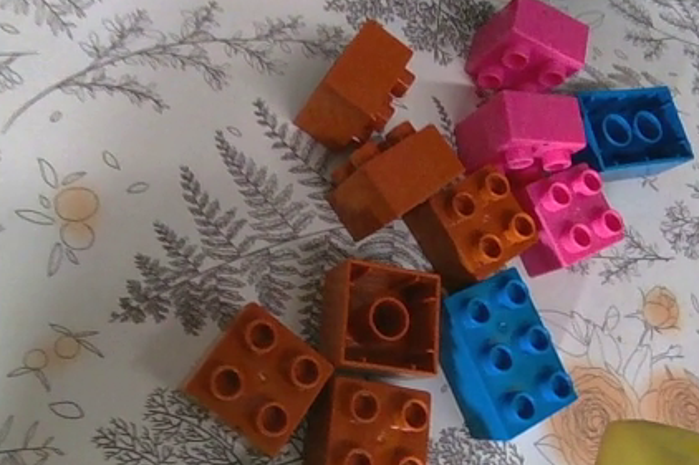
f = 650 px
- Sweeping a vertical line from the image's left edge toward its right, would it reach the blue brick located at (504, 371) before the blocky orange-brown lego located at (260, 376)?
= no
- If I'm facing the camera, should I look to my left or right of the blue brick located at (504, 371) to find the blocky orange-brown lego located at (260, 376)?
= right
